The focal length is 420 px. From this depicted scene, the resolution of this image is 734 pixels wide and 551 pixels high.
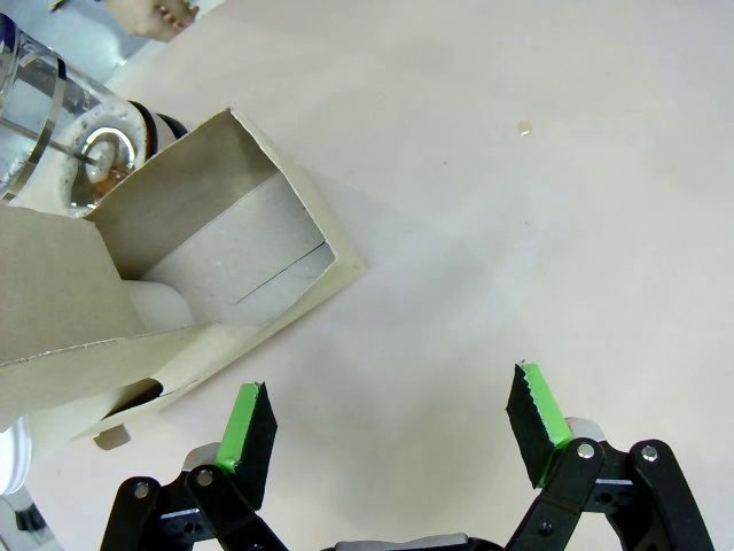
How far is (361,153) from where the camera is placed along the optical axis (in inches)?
9.54

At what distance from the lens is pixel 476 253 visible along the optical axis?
0.230 m

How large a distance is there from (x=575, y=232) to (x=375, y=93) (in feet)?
0.487

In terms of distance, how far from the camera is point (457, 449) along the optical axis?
22.5 centimetres

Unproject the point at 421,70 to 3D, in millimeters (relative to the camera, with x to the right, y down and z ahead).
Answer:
(35, -134, 240)

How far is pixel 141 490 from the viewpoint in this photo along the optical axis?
0.267 ft

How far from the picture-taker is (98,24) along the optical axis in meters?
0.286

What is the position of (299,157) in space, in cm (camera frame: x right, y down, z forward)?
(-4.1, -7.6, 24.8)

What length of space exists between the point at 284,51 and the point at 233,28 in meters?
0.054

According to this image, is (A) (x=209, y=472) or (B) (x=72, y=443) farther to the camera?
(B) (x=72, y=443)

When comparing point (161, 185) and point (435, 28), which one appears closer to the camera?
point (161, 185)

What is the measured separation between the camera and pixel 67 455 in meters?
0.263

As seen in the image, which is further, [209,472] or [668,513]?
[209,472]

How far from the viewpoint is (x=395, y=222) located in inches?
9.35

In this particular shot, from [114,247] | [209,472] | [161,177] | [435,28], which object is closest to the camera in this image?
[209,472]

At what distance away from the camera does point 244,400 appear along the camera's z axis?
11.8 centimetres

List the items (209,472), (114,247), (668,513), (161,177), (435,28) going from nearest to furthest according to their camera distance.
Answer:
(668,513)
(209,472)
(161,177)
(114,247)
(435,28)

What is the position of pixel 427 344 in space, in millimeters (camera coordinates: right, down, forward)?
(34, 36, 231)

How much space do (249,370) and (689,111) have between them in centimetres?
34.9

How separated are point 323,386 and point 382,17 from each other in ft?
0.803

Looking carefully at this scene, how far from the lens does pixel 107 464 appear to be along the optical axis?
25.7 cm

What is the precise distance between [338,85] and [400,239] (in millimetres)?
109

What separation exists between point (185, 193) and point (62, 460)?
262 millimetres
